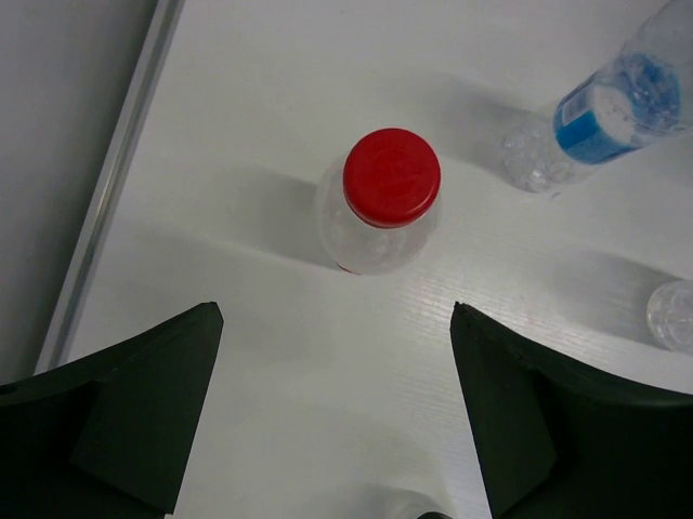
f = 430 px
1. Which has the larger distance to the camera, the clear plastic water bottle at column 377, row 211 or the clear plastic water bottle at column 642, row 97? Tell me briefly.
The clear plastic water bottle at column 642, row 97 lies farther out.
